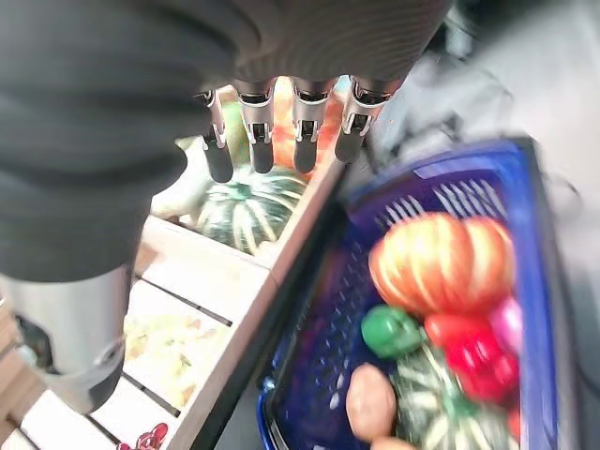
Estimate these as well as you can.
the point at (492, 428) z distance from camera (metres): 0.383
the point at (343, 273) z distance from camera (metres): 0.532
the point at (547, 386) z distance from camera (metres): 0.222
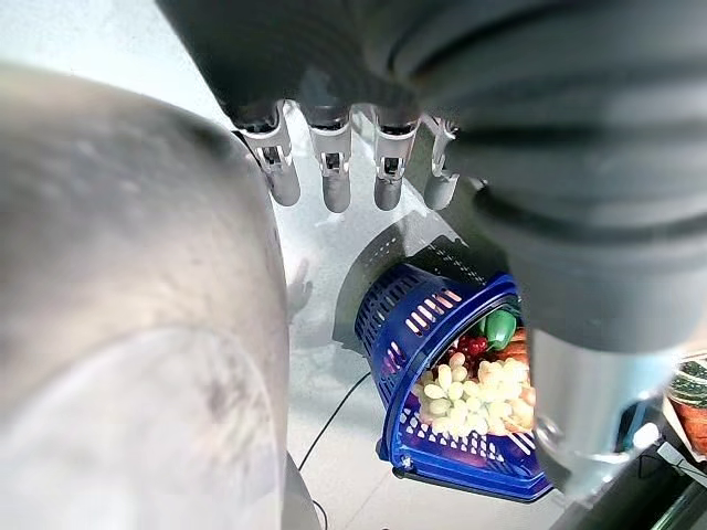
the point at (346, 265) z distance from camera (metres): 0.777
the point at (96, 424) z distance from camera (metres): 0.091
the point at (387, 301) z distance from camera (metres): 0.681
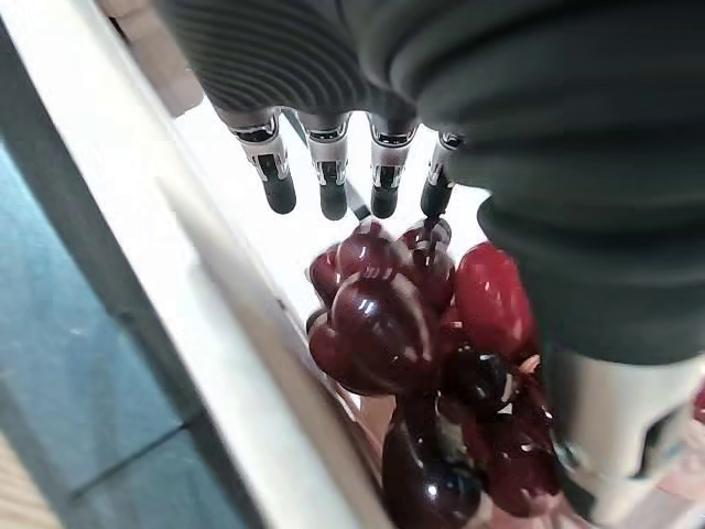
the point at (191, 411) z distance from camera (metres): 0.081
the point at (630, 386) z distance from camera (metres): 0.064
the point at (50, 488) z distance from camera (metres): 0.064
